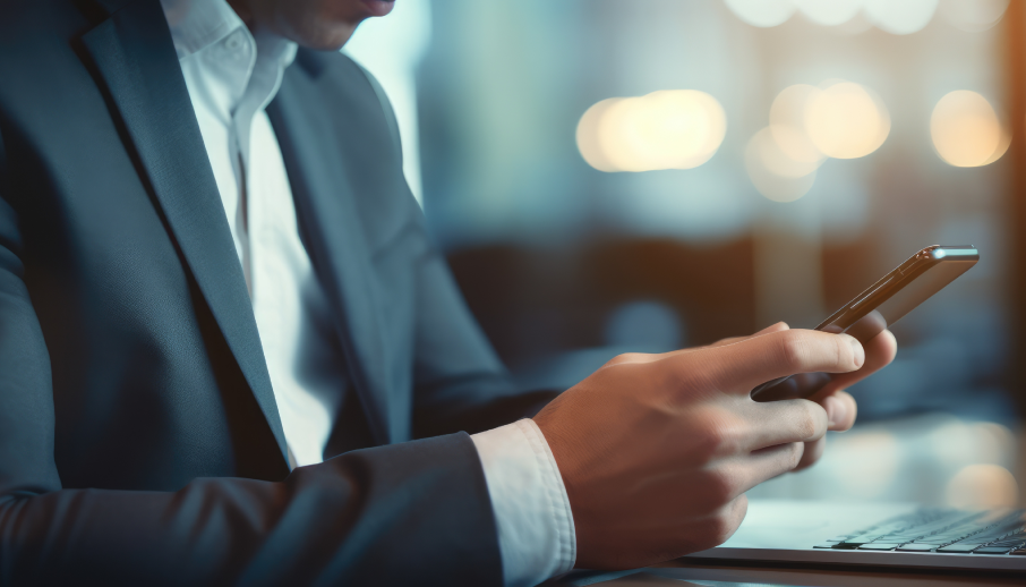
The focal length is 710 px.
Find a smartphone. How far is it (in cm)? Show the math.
Location: (879, 308)
Edge pixels: (754, 399), (969, 245)
Size in the image = sqrt((969 - 754)^2 + (399 - 245)^2) = 264 px
Physical size: about 13.0 cm
Depth = focal length * physical size / size in the image = 710 * 13.0 / 264 = 35.0 cm
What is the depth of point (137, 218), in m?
0.421
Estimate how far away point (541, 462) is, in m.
0.322
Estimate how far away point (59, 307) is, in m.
0.400
